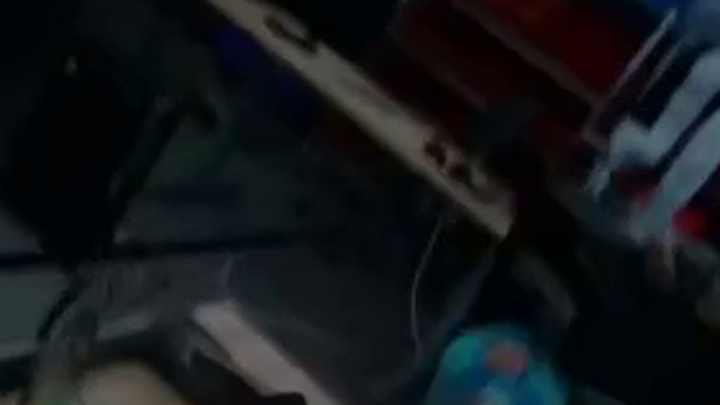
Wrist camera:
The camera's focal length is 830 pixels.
Could you tell me how far apart the surface at (24,88) and the surface at (244,32) really are?
A) 0.85 metres
B) 0.44 metres
C) 0.23 metres
A)
Between the surface at (477,196) and the surface at (383,298), what's the distance?
A) 0.82 metres
B) 3.58 metres
C) 1.71 metres
A)
Distance of the surface at (383,298) from the lens?
A) 1.75 metres
B) 3.56 metres
B)
Is the surface at (24,88) or the surface at (529,44) the nearer one?
A) the surface at (24,88)
B) the surface at (529,44)
A)
Camera-to-surface at (477,196) range?
A) 5.11 metres
B) 2.94 metres
B)
